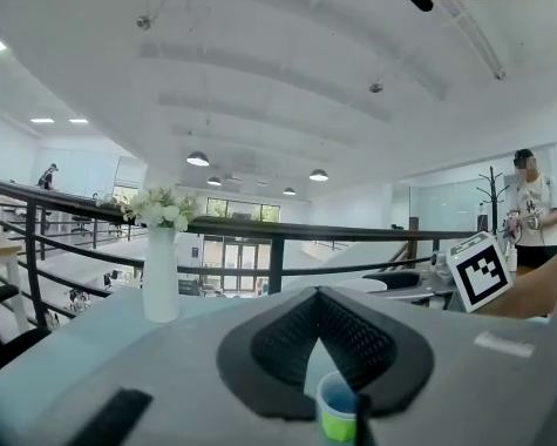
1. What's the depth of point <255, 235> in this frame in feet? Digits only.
2.7
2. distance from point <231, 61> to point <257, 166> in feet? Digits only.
13.0
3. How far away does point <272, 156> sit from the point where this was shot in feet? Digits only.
20.3
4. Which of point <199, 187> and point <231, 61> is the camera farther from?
point <199, 187>
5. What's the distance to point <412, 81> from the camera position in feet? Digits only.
6.7
